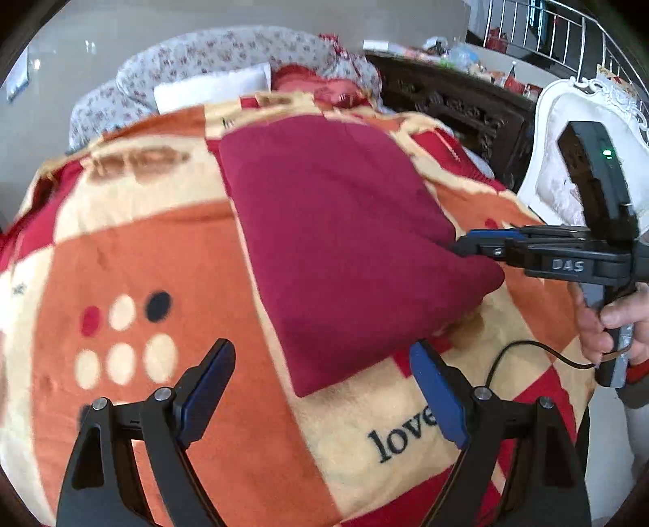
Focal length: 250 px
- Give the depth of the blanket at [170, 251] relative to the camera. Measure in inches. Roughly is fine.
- Approximately 9 in.
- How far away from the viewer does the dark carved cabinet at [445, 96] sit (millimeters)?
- Maybe 812 mm.
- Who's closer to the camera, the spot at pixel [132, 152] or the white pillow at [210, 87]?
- The spot at pixel [132, 152] is closest.
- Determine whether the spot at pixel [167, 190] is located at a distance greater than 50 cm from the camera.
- nope
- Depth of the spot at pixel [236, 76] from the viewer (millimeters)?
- Depth: 604 mm.
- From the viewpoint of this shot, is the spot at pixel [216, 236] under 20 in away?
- yep
